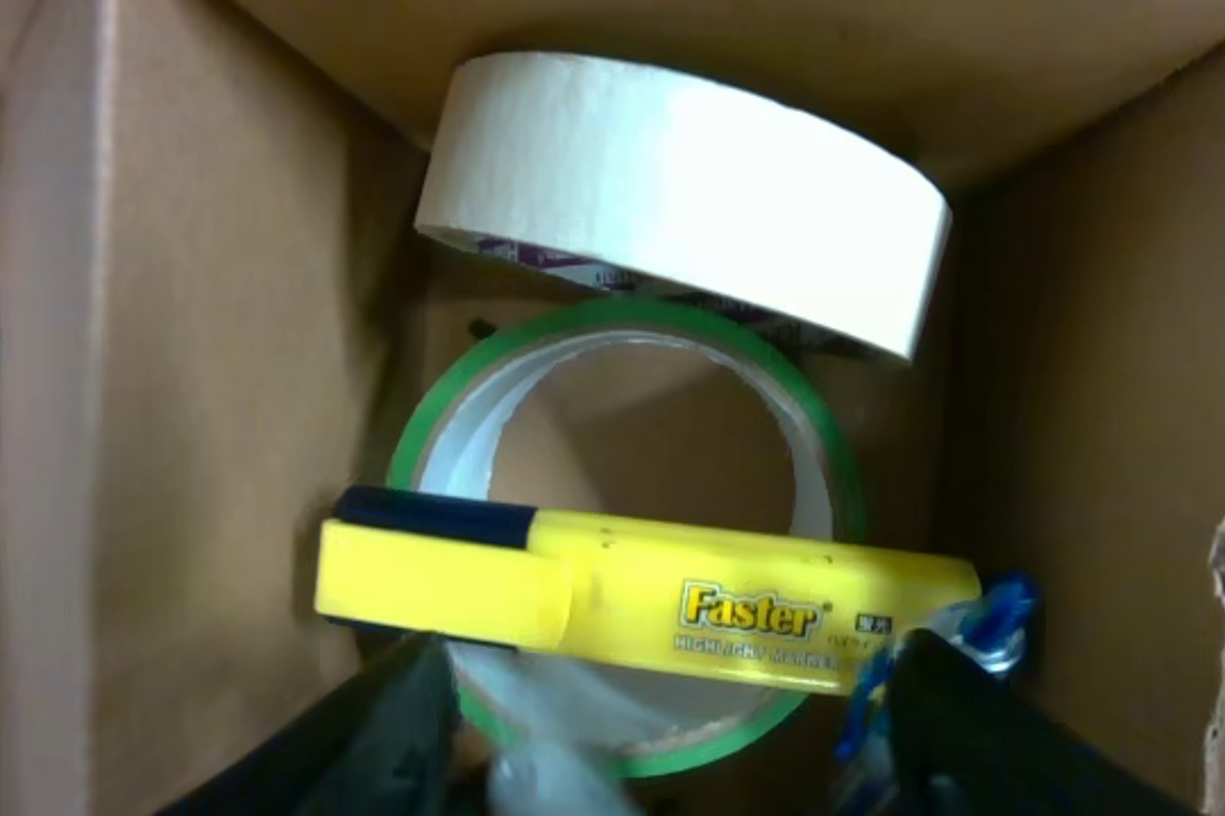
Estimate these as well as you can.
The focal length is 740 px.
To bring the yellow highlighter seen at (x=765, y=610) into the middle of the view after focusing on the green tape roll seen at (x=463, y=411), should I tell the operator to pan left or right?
right
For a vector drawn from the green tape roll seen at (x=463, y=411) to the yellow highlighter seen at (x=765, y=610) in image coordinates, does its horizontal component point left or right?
right
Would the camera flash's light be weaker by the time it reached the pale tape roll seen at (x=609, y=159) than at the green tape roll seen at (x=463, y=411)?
no
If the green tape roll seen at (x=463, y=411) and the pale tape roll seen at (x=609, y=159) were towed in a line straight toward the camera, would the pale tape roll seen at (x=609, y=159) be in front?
yes
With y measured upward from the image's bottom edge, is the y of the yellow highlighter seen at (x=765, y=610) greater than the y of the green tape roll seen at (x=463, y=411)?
no
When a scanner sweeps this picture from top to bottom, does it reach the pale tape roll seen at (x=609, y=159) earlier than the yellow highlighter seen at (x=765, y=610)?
yes
